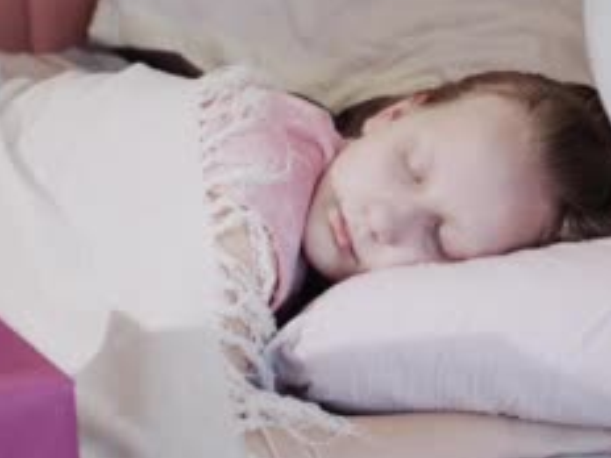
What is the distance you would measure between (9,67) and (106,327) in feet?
2.61

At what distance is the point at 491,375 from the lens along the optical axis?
1.29 m

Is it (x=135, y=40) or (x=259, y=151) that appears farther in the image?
(x=135, y=40)

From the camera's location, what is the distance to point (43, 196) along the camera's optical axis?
1.46m

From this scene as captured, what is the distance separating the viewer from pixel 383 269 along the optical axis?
1.42m

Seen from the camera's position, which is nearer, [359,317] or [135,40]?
[359,317]

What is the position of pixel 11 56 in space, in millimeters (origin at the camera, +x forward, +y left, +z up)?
(2114, 341, 201)

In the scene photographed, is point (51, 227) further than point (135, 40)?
No

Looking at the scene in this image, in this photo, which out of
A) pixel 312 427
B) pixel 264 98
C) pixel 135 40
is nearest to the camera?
pixel 312 427

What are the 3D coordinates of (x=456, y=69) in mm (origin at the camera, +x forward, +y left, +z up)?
(1939, -165, 174)

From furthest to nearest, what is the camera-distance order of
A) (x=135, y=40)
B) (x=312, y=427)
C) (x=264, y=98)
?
(x=135, y=40)
(x=264, y=98)
(x=312, y=427)

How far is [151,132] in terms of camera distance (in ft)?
4.77

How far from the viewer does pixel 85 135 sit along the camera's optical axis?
150cm

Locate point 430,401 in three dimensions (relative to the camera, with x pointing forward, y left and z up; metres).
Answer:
(1.32, -0.09, -0.13)

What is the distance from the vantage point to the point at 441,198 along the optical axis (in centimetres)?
146

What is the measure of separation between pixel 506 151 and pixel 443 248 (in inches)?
3.8

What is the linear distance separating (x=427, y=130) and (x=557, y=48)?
0.47 m

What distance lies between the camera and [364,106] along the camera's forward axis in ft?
6.05

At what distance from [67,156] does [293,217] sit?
20cm

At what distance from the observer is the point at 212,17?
217 cm

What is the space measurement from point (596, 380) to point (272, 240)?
282 millimetres

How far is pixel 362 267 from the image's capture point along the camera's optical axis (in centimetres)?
148

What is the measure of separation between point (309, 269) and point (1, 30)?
893mm
